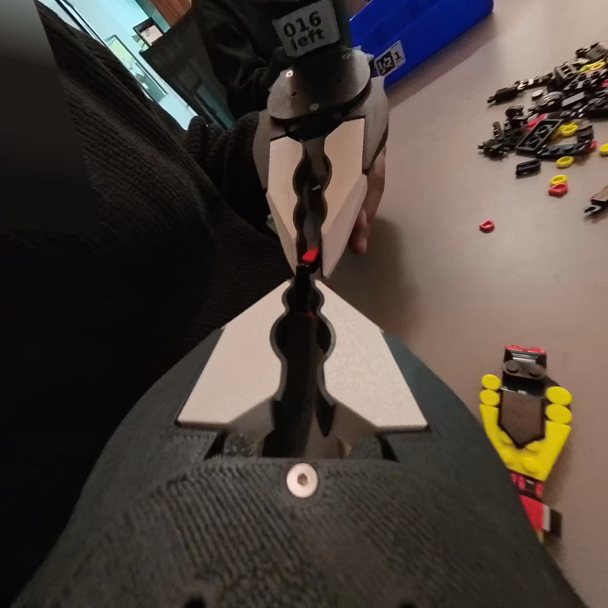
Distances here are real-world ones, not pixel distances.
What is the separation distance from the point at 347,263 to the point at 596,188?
6.84 inches

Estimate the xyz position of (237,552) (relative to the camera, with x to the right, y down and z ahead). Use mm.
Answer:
(-11, 40, 41)

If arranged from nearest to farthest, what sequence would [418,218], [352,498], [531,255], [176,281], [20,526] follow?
[352,498], [20,526], [531,255], [176,281], [418,218]

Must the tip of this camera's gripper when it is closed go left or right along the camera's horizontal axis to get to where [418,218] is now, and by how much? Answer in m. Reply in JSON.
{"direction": "right", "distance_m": 0.105}

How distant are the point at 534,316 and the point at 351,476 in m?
0.16

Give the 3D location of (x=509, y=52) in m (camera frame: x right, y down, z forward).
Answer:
(0.226, -0.277, 0.281)

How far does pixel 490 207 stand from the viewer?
19.6cm

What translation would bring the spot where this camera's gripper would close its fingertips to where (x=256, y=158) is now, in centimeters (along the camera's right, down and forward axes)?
(-3.4, -8.9, 2.8)

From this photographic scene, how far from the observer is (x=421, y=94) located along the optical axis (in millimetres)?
346

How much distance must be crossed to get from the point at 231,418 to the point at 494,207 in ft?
0.77

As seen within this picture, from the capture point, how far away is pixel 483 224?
0.619 feet

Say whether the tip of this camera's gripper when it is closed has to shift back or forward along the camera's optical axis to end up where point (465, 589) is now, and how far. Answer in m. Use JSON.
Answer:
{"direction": "back", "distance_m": 0.115}

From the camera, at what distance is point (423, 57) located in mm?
384

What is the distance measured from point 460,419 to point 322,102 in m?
0.19

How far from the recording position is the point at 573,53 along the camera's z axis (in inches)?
8.90

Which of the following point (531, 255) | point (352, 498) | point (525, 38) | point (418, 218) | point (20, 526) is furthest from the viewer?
point (525, 38)

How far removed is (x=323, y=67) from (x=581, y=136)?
0.19 meters

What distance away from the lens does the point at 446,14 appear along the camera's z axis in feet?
1.13

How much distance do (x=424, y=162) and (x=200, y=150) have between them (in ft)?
0.88

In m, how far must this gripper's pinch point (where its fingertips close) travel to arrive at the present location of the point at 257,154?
0.10

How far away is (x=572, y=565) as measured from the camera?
0.10m

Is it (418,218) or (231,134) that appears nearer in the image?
(418,218)

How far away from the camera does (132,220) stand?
6.96 inches

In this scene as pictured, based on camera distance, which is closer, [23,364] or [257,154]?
[23,364]

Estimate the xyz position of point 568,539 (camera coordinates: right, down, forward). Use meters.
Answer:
(0.104, 0.093, 0.101)

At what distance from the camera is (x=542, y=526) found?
95mm
